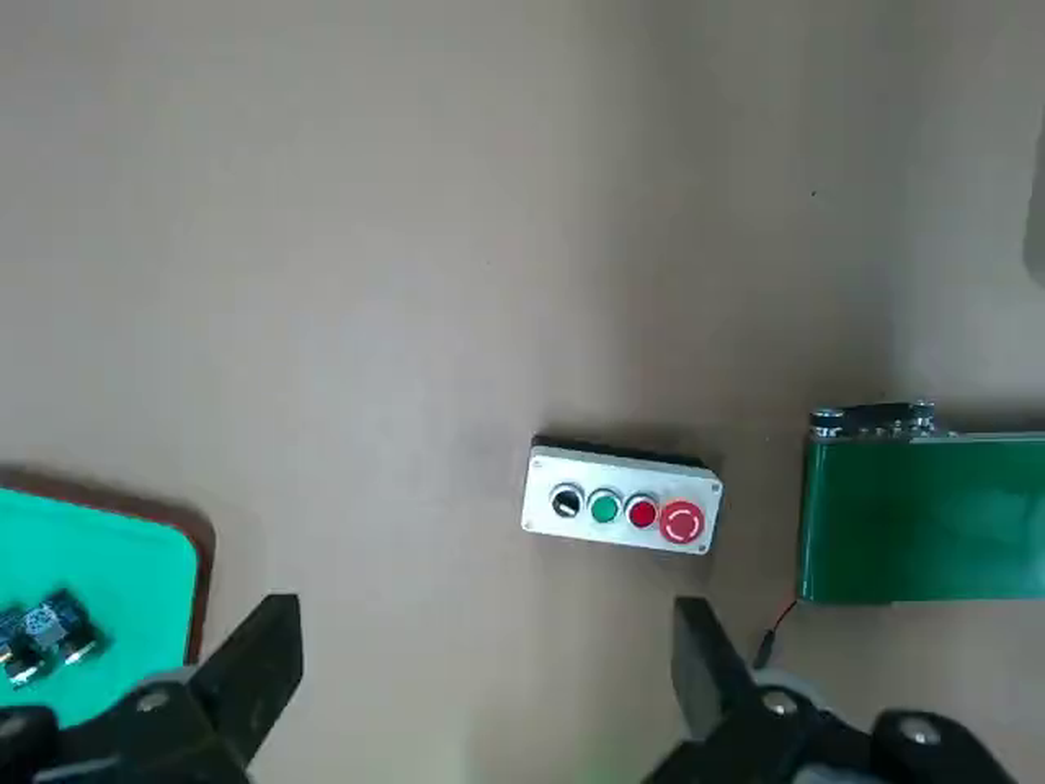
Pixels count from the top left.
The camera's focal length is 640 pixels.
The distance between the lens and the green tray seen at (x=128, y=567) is 636 mm.
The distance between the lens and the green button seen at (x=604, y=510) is 549 mm.
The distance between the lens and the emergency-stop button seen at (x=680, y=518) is 541 mm.
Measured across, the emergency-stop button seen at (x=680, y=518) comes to 36 mm.
